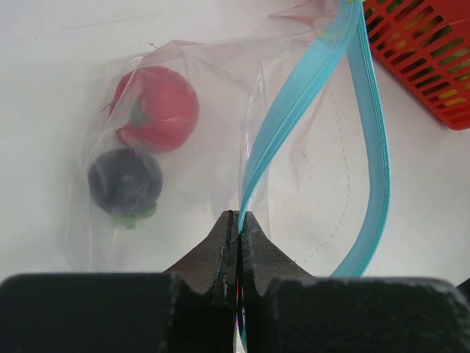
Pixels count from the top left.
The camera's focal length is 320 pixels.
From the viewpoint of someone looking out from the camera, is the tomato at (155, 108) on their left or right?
left
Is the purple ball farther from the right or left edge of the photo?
right
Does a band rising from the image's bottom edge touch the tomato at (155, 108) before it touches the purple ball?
no
